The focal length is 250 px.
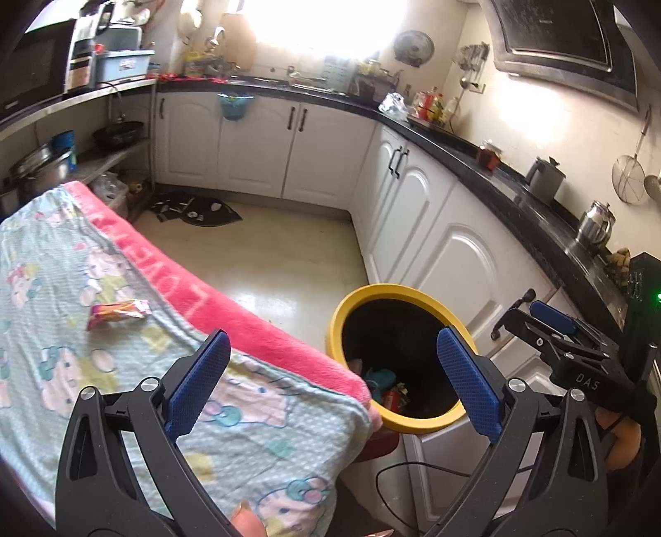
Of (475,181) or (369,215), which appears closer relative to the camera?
(475,181)

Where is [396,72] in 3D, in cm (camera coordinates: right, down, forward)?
(48.2, -136.8, 140.7)

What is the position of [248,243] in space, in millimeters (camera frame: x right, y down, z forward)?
(-415, -98, 1264)

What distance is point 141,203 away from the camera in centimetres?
115.3

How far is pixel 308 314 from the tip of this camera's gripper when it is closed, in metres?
0.928

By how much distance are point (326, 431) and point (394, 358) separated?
373 mm

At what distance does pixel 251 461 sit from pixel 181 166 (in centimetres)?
156.0

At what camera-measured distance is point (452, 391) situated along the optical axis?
365 mm

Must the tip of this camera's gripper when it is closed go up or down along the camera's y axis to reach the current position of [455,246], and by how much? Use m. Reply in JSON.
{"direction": "up", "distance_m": 0.074}

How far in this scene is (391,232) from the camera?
954 mm

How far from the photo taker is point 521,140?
0.858 meters

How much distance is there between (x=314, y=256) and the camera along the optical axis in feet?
4.339

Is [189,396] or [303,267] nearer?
[189,396]

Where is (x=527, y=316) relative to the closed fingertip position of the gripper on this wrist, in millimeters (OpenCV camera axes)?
(149, 5, 15)

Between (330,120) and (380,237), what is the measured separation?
69.2cm

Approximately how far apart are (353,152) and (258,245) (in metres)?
0.728

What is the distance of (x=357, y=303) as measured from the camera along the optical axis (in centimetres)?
41.9

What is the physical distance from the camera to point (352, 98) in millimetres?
1399

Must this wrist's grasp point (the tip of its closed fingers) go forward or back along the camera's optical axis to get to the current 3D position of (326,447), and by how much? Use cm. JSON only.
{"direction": "forward", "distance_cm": 5.5}

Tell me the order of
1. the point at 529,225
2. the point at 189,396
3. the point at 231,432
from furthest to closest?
the point at 529,225
the point at 231,432
the point at 189,396

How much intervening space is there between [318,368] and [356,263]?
1116mm

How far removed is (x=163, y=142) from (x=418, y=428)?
166.9 centimetres

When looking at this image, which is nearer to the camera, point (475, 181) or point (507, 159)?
point (475, 181)

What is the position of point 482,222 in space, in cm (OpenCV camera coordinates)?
(33.4, -9.0, 48.2)

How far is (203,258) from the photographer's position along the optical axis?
1.097 metres

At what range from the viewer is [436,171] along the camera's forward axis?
683 mm

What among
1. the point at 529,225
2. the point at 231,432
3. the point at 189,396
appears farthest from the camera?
the point at 529,225
